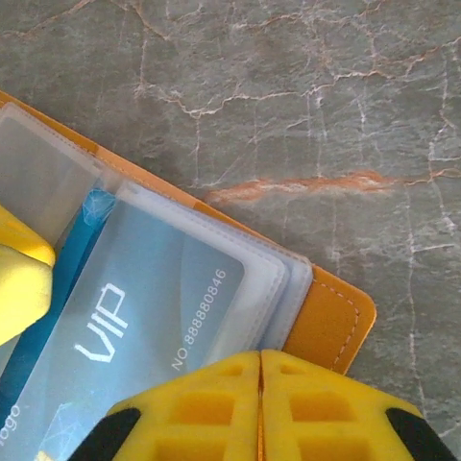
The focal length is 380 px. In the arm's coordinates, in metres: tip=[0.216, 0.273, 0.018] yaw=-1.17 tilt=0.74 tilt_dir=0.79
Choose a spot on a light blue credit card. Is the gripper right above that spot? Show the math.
Light blue credit card: pixel (134, 327)
Spot straight below the gripper: (270, 365)
Offset right in the image ~ -0.033 m
Offset up in the image ~ 0.010 m
Image right, in the arm's axes = (cos(yaw), sin(yaw)) = (cos(-1.17), sin(-1.17)) = (0.390, -0.921)
Image up, in the arm's axes = (-sin(yaw), cos(yaw)) = (0.921, 0.390)
Move = offset right * image right + offset up * image up = -0.033 * (0.390, -0.921) + 0.010 * (0.921, 0.390) = (-0.004, 0.034) m
Goal = tip + move = (0.216, 0.273) + (-0.004, 0.034) = (0.212, 0.307) m
Length of the move = sqrt((-0.004)**2 + 0.034**2) = 0.034 m
Lined up (within 0.02 m)? 0.034 >= 0.02, so no
